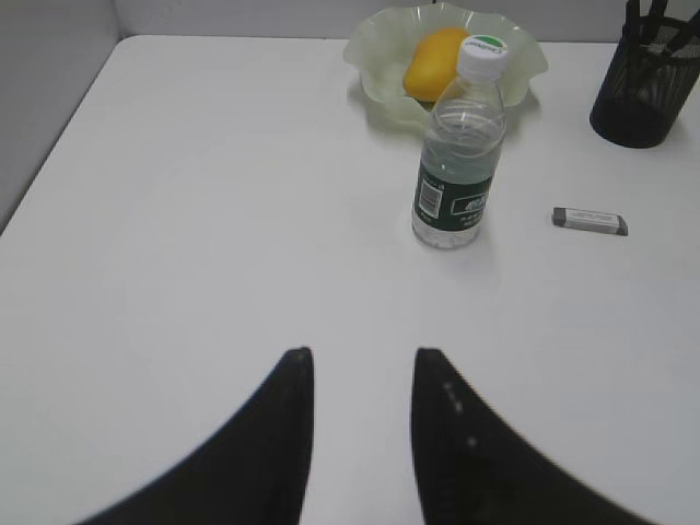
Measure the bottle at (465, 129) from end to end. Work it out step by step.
Physical size: about 17.0 cm
Opposite edges: (438, 246), (488, 36)
Size in the image = sqrt((488 - 438)^2 + (246 - 36)^2) = 216 px
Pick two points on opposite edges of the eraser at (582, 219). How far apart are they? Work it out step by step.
Physical size: about 6.3 cm
Opposite edges: (552, 215), (627, 226)
Size in the image = sqrt((627 - 552)^2 + (226 - 215)^2) = 76 px
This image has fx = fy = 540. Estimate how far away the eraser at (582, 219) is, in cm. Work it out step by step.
Distance from the camera = focal length * physical size / size in the image = 540 * 6.3 / 76 = 44.8 cm
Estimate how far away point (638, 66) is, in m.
0.497
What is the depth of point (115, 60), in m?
0.649
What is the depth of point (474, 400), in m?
0.094
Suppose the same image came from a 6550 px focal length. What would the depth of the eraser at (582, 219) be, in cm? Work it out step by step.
Distance from the camera = focal length * physical size / size in the image = 6550 * 6.3 / 76 = 543.0 cm
